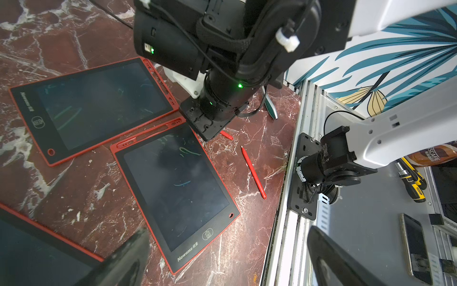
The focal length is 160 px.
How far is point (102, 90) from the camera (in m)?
0.30
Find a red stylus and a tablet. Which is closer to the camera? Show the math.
Red stylus: pixel (243, 151), depth ~ 36.5 cm
Tablet: pixel (78, 109), depth ~ 27.9 cm
Comparison: 27.9 < 36.5
Closer to the camera: tablet
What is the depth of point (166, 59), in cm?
14.1
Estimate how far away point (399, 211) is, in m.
0.46
